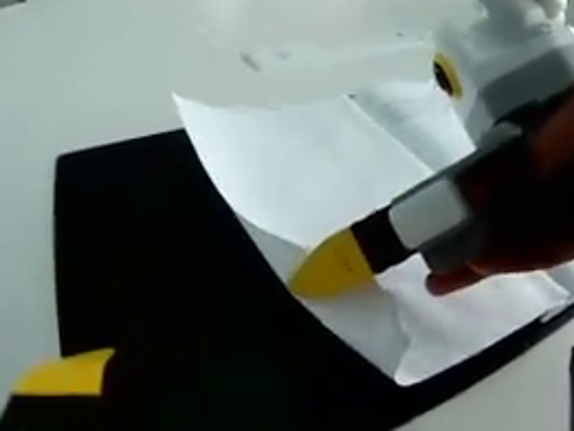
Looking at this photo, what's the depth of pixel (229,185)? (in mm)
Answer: It's 358mm away.
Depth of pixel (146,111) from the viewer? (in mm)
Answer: The camera is 458mm from pixel (146,111).
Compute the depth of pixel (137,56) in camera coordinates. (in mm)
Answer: Around 570mm.
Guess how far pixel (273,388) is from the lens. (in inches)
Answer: Looks like 9.2in.
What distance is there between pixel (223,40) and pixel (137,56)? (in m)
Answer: They're about 0.123m apart.
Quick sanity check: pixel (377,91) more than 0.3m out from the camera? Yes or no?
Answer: yes
